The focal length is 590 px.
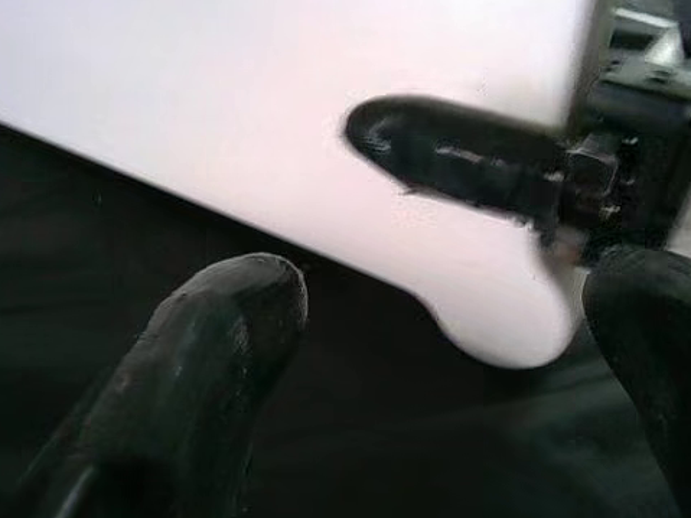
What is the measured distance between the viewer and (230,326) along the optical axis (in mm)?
73

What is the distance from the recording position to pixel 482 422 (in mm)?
246

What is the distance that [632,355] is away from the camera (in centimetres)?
8.2

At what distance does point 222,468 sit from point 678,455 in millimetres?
57

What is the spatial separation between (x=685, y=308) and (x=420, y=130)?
101 mm

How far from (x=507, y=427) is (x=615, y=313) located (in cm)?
17.2

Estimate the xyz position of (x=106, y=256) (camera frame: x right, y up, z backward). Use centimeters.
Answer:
(-13.9, 0.2, -35.1)

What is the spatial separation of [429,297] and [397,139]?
0.417ft

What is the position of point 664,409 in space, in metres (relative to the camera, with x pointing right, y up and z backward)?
(0.043, -0.020, -0.075)

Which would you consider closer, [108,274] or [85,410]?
[85,410]

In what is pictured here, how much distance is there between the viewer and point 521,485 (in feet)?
0.730

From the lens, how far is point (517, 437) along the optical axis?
0.238 metres

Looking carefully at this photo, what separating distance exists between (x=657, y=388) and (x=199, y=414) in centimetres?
5.9

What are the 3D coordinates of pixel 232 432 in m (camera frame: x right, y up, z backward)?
(-0.013, -0.021, -0.071)

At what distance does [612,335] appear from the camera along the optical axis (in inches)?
3.46

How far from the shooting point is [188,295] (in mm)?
79

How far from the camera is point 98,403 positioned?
0.062m

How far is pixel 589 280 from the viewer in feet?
0.314
